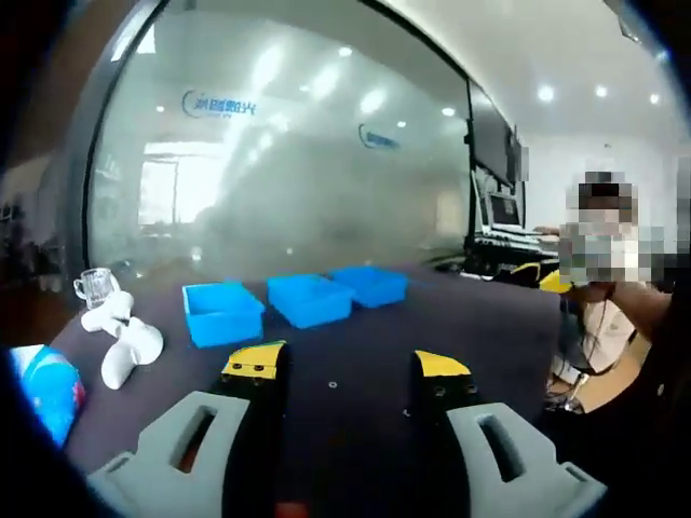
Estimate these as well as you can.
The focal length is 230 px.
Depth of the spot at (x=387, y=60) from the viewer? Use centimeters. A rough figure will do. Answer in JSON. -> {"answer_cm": 85}
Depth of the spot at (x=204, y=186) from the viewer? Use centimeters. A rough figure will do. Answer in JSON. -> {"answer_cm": 52}
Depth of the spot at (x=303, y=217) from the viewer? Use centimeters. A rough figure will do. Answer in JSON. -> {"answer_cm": 73}
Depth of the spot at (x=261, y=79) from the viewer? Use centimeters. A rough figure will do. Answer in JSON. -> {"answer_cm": 55}
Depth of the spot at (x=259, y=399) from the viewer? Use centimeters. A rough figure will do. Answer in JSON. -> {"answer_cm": 6}
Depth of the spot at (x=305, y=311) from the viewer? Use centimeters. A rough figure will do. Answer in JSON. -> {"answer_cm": 35}
